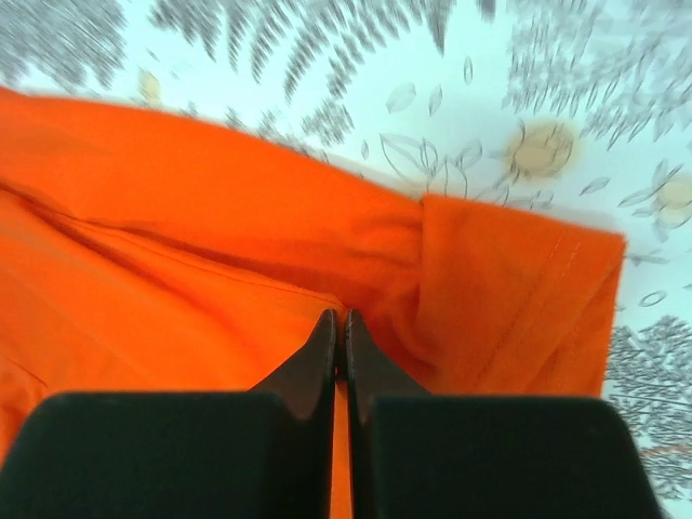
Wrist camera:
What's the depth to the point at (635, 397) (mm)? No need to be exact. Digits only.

158

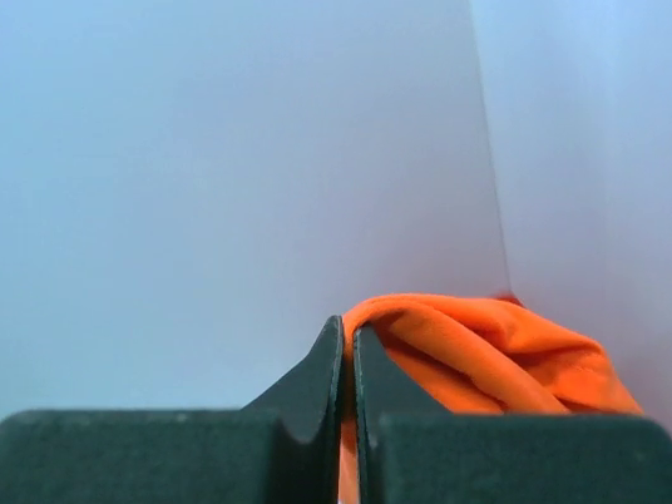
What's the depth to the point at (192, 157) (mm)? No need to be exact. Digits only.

572

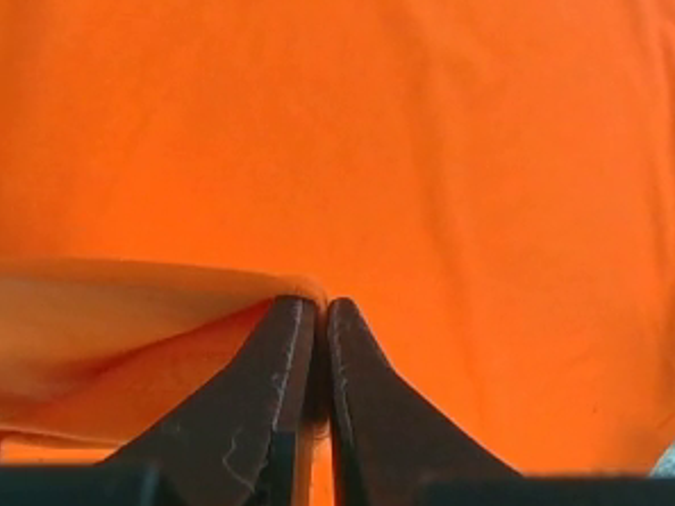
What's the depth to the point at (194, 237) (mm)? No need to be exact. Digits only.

318

